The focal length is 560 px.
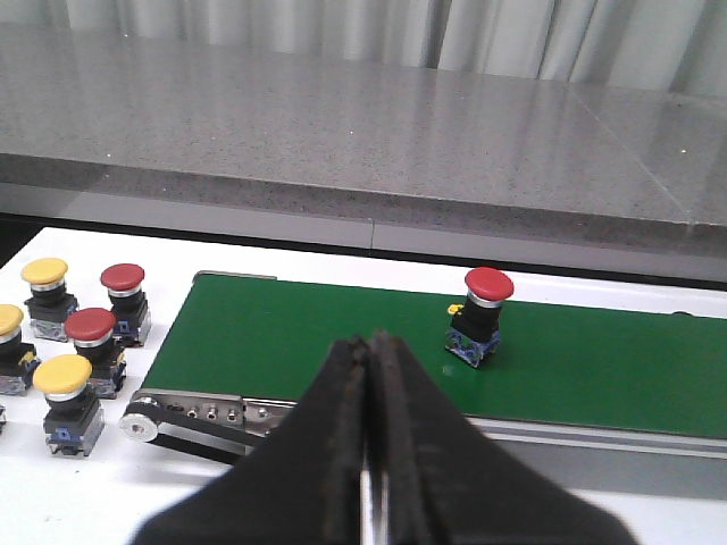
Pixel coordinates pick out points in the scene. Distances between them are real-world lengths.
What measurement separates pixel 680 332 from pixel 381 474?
1.660ft

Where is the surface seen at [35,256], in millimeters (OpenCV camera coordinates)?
(-381, 10, 651)

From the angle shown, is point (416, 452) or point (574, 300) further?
point (574, 300)

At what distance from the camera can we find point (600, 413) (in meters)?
0.421

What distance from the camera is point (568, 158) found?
0.798m

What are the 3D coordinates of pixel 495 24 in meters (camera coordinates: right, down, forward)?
(0.271, -0.460, 1.158)

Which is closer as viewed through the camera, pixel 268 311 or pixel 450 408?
pixel 450 408

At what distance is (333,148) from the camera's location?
757 mm

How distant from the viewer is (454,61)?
1.209 metres

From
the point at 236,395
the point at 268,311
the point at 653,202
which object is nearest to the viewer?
the point at 236,395

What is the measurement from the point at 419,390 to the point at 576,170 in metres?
0.736

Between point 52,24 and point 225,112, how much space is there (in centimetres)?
67.7

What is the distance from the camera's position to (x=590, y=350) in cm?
48.4

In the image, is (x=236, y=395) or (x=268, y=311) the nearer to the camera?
(x=236, y=395)

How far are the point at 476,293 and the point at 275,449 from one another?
0.358 meters

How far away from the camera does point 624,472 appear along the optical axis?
1.523 ft

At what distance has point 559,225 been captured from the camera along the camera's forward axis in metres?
0.664

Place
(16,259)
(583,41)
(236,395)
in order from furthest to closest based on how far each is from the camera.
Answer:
(583,41)
(16,259)
(236,395)

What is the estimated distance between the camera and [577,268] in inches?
28.02

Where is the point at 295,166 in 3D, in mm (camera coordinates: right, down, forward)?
(-86, -101, 695)

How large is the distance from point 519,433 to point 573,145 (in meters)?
0.559

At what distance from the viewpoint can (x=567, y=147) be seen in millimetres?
841

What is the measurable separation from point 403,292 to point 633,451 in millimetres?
228
